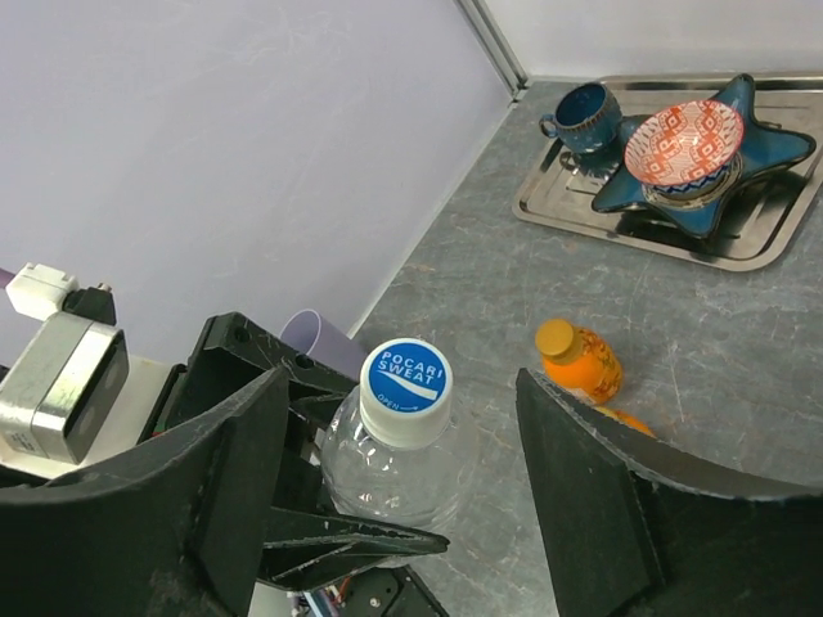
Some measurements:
the blue-and-white cap grip opening = 29mm
the blue-and-white cap/the red-patterned bowl closer to camera = the blue-and-white cap
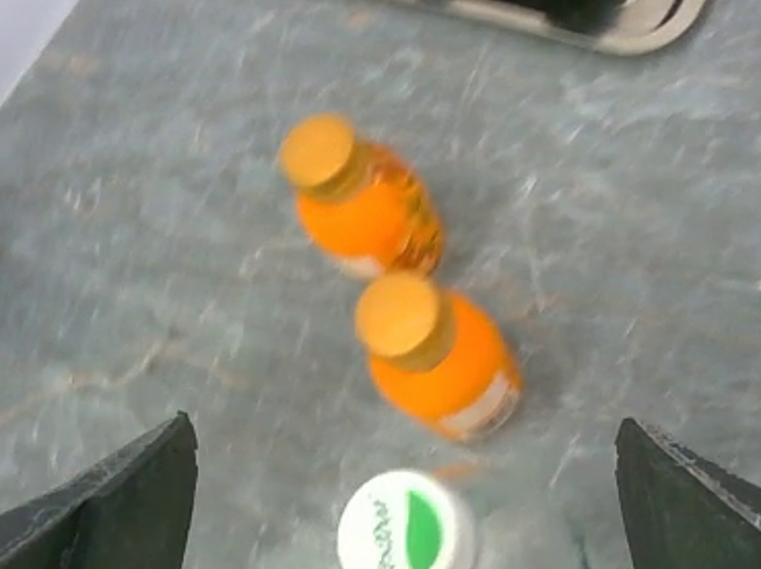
the bottle at <368, 213> grip opening = 61mm
